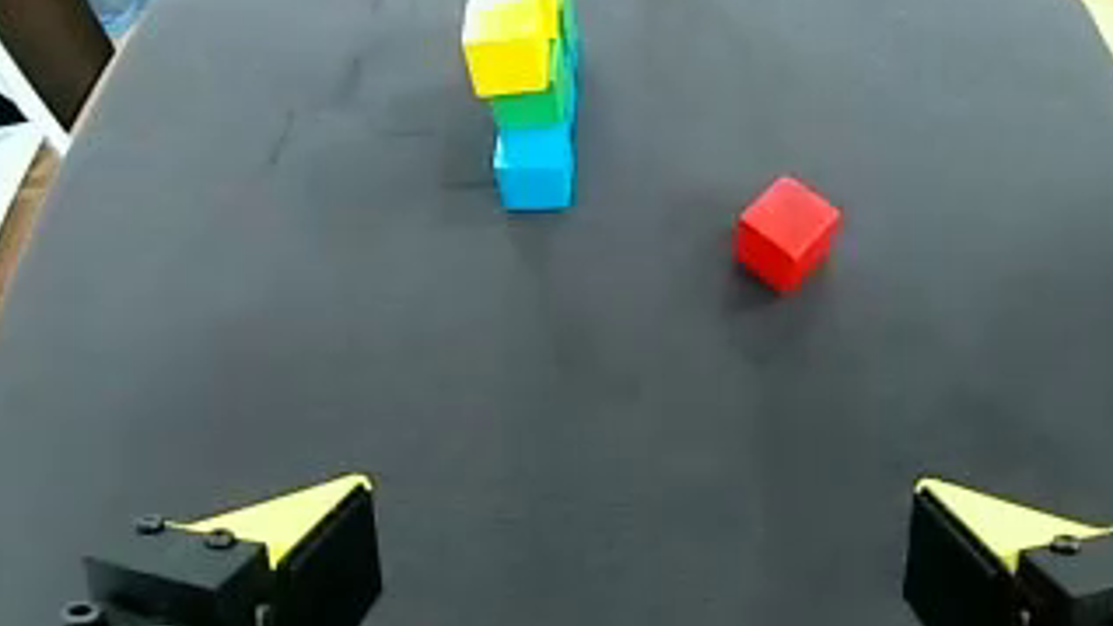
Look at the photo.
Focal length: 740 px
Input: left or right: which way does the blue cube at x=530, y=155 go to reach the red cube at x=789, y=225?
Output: right
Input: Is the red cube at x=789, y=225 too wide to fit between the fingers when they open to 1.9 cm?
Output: yep
